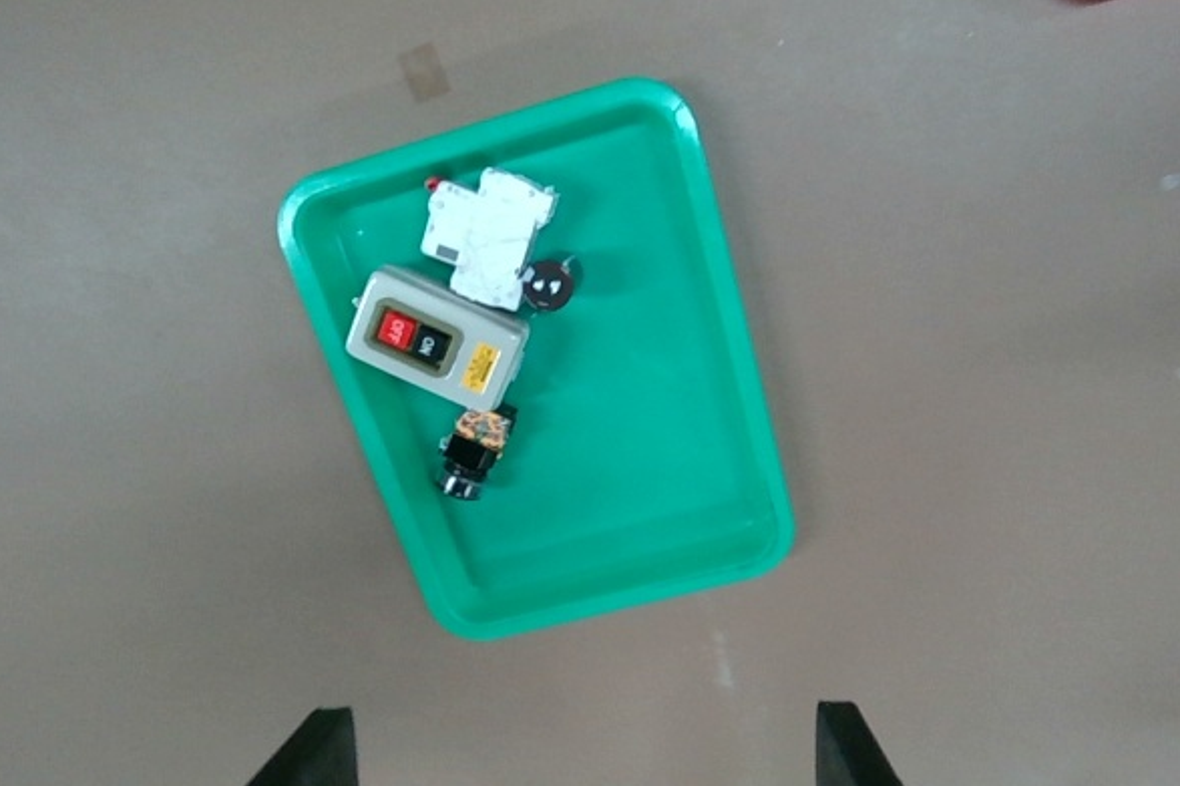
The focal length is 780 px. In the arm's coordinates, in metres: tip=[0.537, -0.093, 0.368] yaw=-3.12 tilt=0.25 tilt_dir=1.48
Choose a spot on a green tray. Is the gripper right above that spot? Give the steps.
Green tray: pixel (636, 491)
Where the gripper would land: (638, 334)
Offset right in the image ≈ -0.004 m
Offset up in the image ≈ -0.112 m
Image right, in the arm's axes = (cos(yaw), sin(yaw)) = (cos(-3.12), sin(-3.12)) = (-1.000, -0.022)
Image up, in the arm's axes = (-sin(yaw), cos(yaw)) = (0.022, -1.000)
Move = offset right × image right + offset up × image up = -0.004 × (-1.000, -0.022) + (-0.112) × (0.022, -1.000) = (0.002, 0.112) m
Target = tip + move = (0.537, -0.093) + (0.002, 0.112) = (0.539, 0.019) m
Distance to move = √(0.002² + 0.112²) = 0.112 m
Lined up (within 0.02 m)? 0.112 ≥ 0.02, so no
